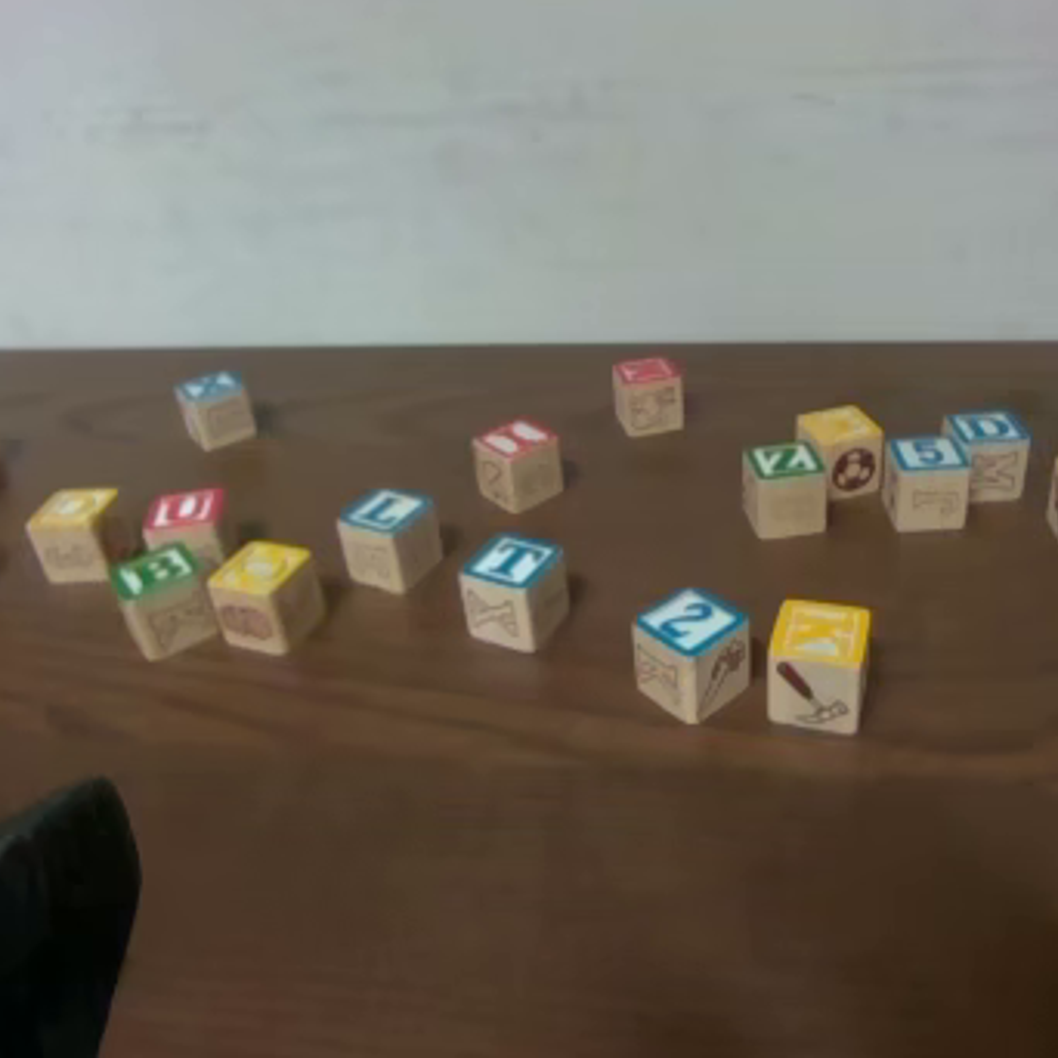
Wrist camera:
Which half of a mirrored copy of this photo contains the red-faced cube at (187, 515), left or right?
Right
Suppose a robot must pull the block at (688, 635), not push it, so it lines up with the image centre. Which side of the block at (688, 635) should the gripper hold, left or right?
Left
Were the block at (688, 635) swapped with the red-faced cube at (187, 515), would the block at (688, 635) move toward the right side of the frame?
No
